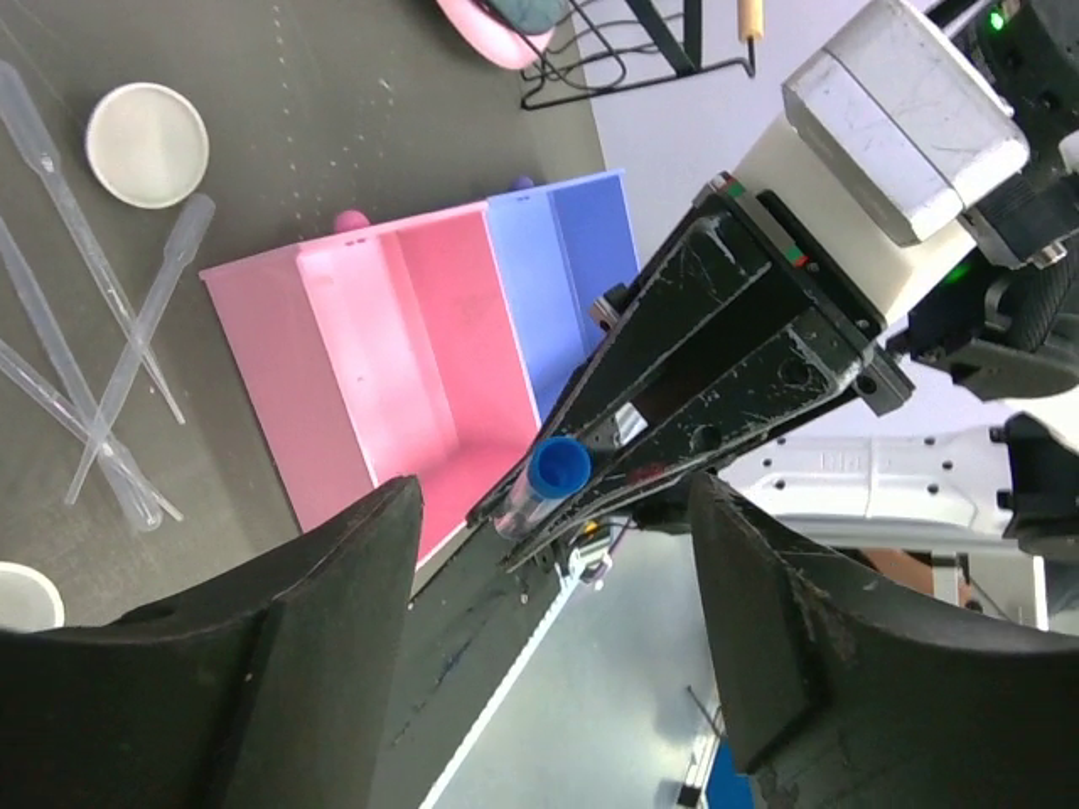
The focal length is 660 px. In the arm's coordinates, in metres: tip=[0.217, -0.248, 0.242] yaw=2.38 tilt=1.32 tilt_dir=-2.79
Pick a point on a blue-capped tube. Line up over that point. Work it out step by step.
Blue-capped tube: at (557, 472)
Where the gripper would land: (552, 490)
Offset right in the image ≈ -0.001 m
Offset up in the image ≈ 0.004 m
Image right, in the arm's axes = (cos(yaw), sin(yaw)) = (cos(2.38), sin(2.38)) = (-0.724, 0.690)
Image up, in the arm's axes = (-sin(yaw), cos(yaw)) = (-0.690, -0.724)
Move = offset right × image right + offset up × image up = -0.001 × (-0.724, 0.690) + 0.004 × (-0.690, -0.724) = (-0.002, -0.004) m
Target = tip + move = (0.217, -0.248) + (-0.002, -0.004) = (0.215, -0.252) m
Distance to move = √((-0.002)² + (-0.004)²) = 0.004 m
Already lined up (within 0.02 m)? 0.004 < 0.02, so yes
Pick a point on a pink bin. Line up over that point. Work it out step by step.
Pink bin: at (373, 341)
Where the gripper would land: (552, 490)
Offset right in the image ≈ 0.152 m (measured parallel to the ground, though from here the point appears left of the landing spot)
Offset up in the image ≈ 0.105 m
Image right, in the arm's axes = (cos(yaw), sin(yaw)) = (cos(2.38), sin(2.38)) = (-0.724, 0.690)
Image up, in the arm's axes = (-sin(yaw), cos(yaw)) = (-0.690, -0.724)
Move = offset right × image right + offset up × image up = 0.152 × (-0.724, 0.690) + 0.105 × (-0.690, -0.724) = (-0.182, 0.029) m
Target = tip + move = (0.217, -0.248) + (-0.182, 0.029) = (0.035, -0.219) m
Distance to move = √((-0.182)² + 0.029²) = 0.184 m
Already lined up (within 0.02 m)? 0.184 ≥ 0.02, so no
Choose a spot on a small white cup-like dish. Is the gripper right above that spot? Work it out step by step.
Small white cup-like dish: at (147, 144)
Where the gripper would land: (552, 490)
Offset right in the image ≈ 0.002 m
Offset up in the image ≈ 0.157 m
Image right, in the arm's axes = (cos(yaw), sin(yaw)) = (cos(2.38), sin(2.38)) = (-0.724, 0.690)
Image up, in the arm's axes = (-sin(yaw), cos(yaw)) = (-0.690, -0.724)
Move = offset right × image right + offset up × image up = 0.002 × (-0.724, 0.690) + 0.157 × (-0.690, -0.724) = (-0.110, -0.112) m
Target = tip + move = (0.217, -0.248) + (-0.110, -0.112) = (0.107, -0.360) m
Distance to move = √((-0.110)² + (-0.112)²) = 0.157 m
Lined up (within 0.02 m)? 0.157 ≥ 0.02, so no
